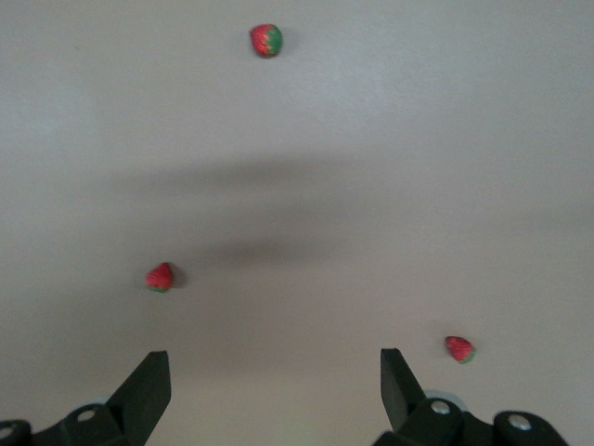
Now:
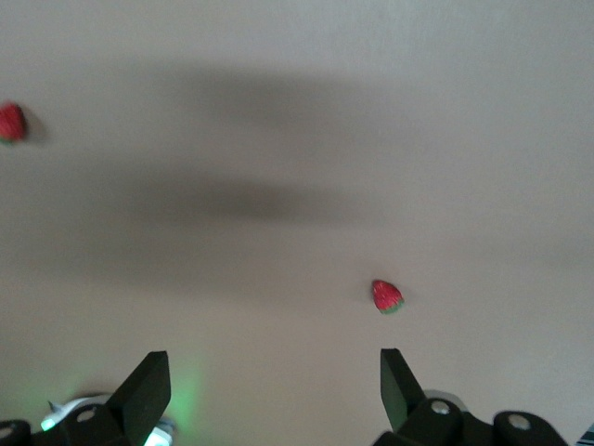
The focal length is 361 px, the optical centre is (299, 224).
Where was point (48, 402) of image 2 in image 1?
out of view
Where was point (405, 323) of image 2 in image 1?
[482, 369]
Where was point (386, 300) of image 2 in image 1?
[461, 352]
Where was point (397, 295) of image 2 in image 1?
[469, 345]
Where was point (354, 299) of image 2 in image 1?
[434, 357]
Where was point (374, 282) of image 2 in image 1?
[446, 338]
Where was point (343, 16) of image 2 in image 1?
[382, 161]
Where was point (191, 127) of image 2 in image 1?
[289, 252]
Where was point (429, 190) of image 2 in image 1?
[471, 258]
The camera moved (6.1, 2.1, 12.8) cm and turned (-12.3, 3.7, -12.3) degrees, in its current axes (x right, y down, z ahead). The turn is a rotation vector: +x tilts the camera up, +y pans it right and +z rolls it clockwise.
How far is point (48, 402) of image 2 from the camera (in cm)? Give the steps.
In image 1: out of view, so can't triangulate
Estimated depth ≈ 54.9 cm
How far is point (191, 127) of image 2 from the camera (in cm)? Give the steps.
In image 1: (289, 252)
Lens distortion: small
Without the rotation = (289, 252) rotated by (12.3, -3.7, 12.3) degrees = (268, 169)
Parallax in x = 268 − 191 = 77 px
Pixels from centre = 268 − 299 = -31 px
Depth = (focal length × move right − pixels from centre × move ahead) / parallax = (361 × 6.1 − (-31) × 12.8) / 77 = (2202.1 − (-396.8)) / 77 = 2598.9 / 77 = 33.8 cm
